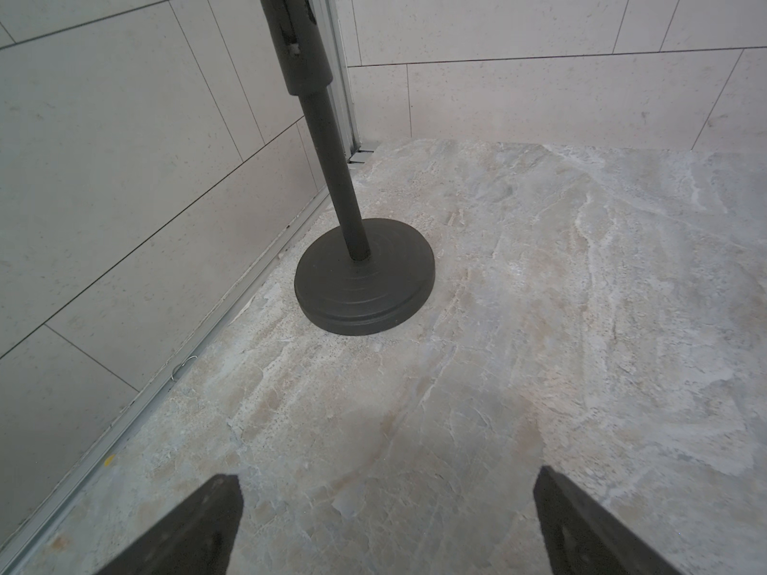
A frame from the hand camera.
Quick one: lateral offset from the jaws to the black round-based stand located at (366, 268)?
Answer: Left 0.7in
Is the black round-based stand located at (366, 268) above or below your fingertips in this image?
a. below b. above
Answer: b
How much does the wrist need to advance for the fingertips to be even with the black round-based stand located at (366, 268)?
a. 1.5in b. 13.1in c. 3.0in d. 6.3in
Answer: d
